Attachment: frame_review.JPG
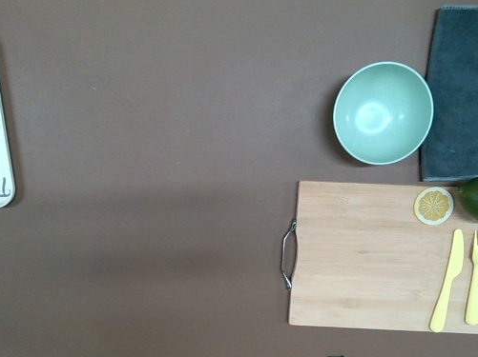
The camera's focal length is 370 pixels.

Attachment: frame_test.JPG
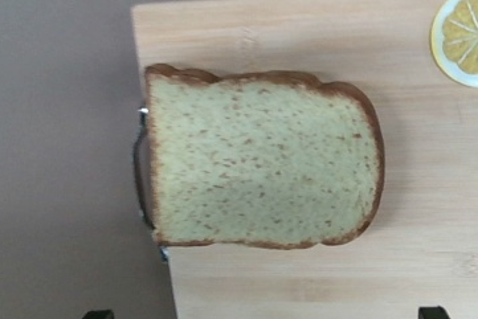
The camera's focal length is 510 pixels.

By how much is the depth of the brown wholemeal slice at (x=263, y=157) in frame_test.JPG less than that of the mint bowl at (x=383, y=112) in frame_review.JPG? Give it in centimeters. 22.1 centimetres
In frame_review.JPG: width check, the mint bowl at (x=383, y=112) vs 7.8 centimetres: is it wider yes
